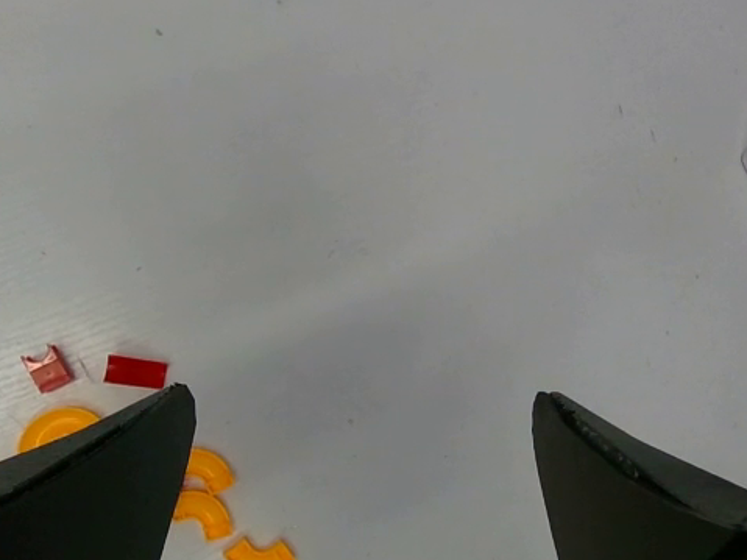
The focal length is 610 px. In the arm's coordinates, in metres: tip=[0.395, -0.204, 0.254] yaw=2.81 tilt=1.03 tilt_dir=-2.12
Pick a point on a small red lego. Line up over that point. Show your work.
Small red lego: at (133, 372)
Going straight down, the gripper lands at: (246, 398)
Offset right in the picture ≈ -0.065 m
Offset up in the picture ≈ 0.014 m
Picture right, in the arm's axes = (cos(yaw), sin(yaw)) = (cos(2.81), sin(2.81)) = (-0.946, 0.326)
Picture up, in the arm's axes = (-sin(yaw), cos(yaw)) = (-0.326, -0.946)
Move = offset right × picture right + offset up × picture up = -0.065 × (-0.946, 0.326) + 0.014 × (-0.326, -0.946) = (0.057, -0.034) m
New position = tip + move = (0.395, -0.204) + (0.057, -0.034) = (0.452, -0.238) m
Length of the move = √(0.057² + (-0.034)²) = 0.066 m
Lined up before moving (within 0.02 m)? 0.066 ≥ 0.02, so no
